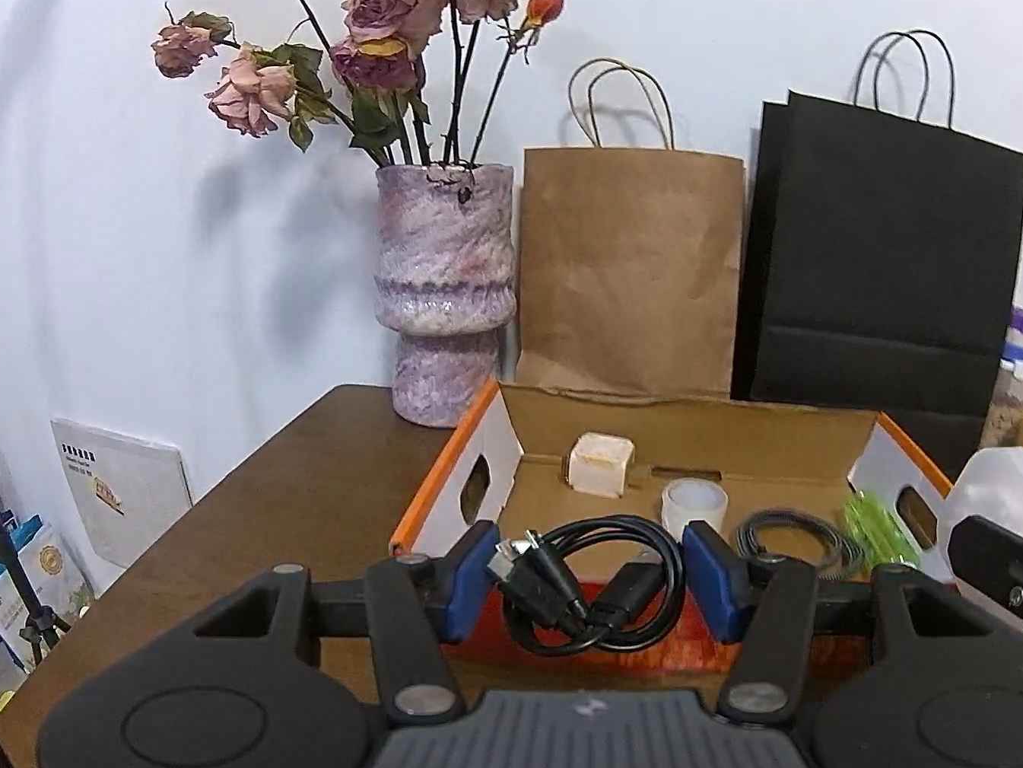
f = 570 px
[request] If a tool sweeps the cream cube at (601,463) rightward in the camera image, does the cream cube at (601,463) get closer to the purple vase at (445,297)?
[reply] no
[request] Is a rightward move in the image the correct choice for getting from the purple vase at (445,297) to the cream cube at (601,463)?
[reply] yes
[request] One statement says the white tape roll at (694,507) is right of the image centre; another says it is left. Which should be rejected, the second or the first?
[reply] the second
